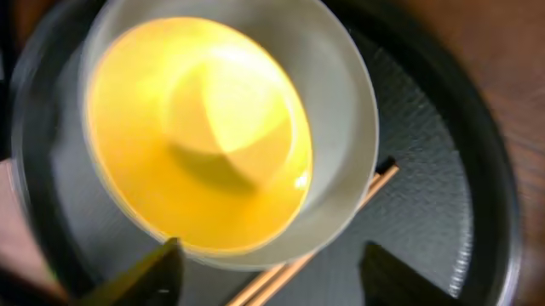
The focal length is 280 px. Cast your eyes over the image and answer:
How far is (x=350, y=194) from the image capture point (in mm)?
172

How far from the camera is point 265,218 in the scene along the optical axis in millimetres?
164

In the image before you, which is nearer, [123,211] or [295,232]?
[295,232]

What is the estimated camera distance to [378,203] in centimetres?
18.1

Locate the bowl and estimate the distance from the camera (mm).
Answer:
[196,127], 187 mm

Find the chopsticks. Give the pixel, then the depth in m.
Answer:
[377,189], 0.178 m

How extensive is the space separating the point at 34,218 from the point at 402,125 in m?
0.31

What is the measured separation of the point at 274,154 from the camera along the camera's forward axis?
18.0cm

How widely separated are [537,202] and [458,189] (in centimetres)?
4.4

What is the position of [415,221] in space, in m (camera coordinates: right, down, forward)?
(0.094, 0.045, 0.178)

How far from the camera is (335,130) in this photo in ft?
0.56

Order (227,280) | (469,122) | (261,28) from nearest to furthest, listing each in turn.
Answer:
1. (469,122)
2. (261,28)
3. (227,280)

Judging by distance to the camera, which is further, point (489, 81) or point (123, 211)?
point (123, 211)

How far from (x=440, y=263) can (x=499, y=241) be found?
0.04 meters

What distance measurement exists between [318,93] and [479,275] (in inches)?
5.85

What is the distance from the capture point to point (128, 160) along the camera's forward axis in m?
0.17

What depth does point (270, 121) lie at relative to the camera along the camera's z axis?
0.18 metres

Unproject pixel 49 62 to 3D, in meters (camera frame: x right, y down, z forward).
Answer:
(-0.160, -0.065, 0.199)

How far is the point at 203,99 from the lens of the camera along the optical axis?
0.18 m
